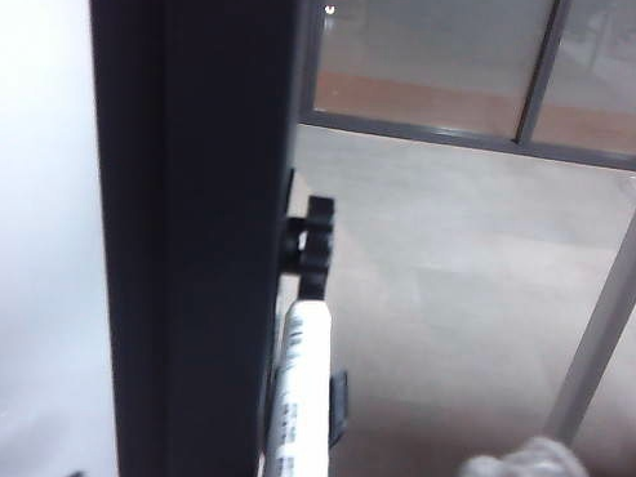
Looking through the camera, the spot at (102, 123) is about 0.11 meters away.
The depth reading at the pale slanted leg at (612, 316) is 0.85 meters.
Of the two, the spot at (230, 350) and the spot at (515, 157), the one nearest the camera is the spot at (230, 350).
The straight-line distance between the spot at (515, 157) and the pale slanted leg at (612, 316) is 1.87 meters.
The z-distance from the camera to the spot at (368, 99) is 2.50 meters.
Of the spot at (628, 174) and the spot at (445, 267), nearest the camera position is the spot at (445, 267).
